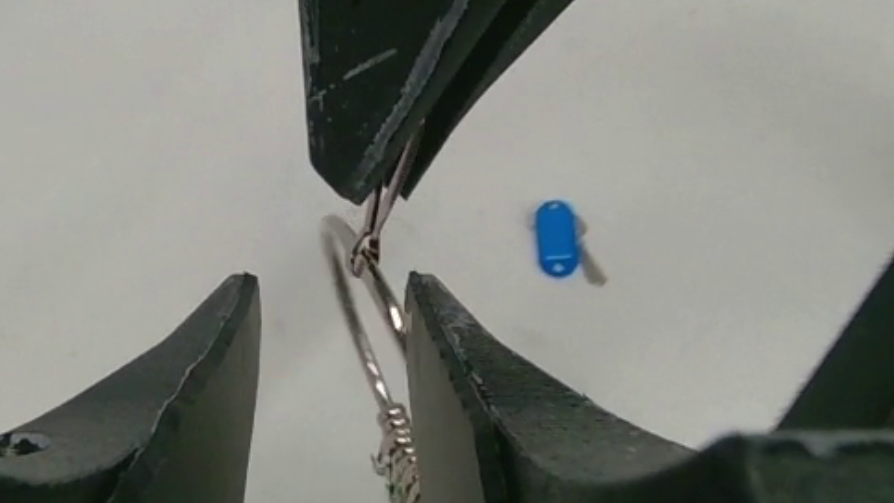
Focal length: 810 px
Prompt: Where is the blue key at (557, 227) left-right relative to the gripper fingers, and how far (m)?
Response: 0.121 metres to the right

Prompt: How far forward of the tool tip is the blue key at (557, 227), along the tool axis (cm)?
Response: 19.9 centimetres

